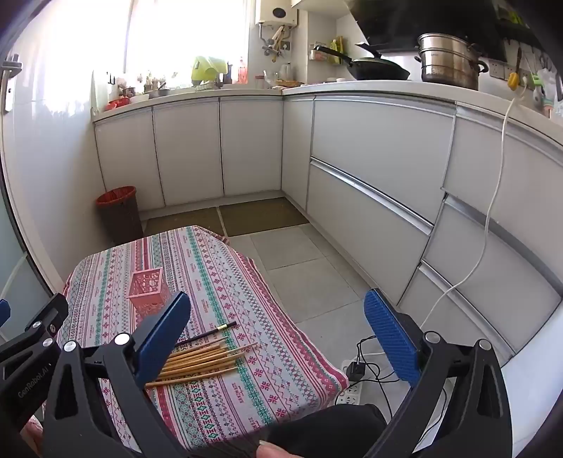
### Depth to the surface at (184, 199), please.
About 51.9 in

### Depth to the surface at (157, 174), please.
About 45.5 in

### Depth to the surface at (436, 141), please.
About 15.8 in

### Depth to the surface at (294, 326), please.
About 17.2 in

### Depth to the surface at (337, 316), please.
About 28.7 in

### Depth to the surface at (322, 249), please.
About 42.3 in

